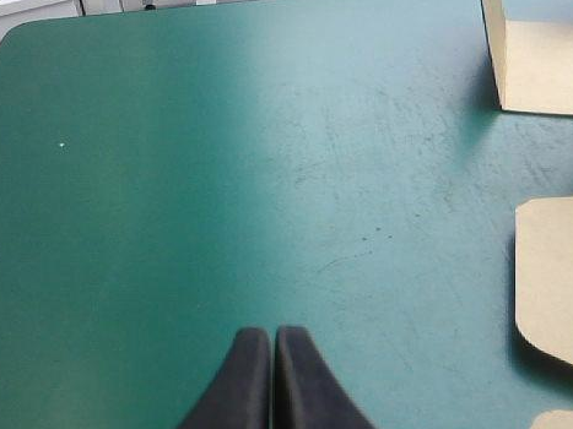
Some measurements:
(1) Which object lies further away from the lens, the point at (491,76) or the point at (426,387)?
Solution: point at (491,76)
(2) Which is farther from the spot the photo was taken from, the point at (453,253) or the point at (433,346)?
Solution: point at (453,253)
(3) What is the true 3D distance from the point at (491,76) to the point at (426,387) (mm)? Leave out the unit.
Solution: 343
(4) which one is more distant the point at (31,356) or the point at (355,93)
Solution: point at (355,93)
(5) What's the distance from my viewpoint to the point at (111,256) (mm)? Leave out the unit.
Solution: 409
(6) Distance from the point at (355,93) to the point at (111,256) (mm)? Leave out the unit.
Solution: 270
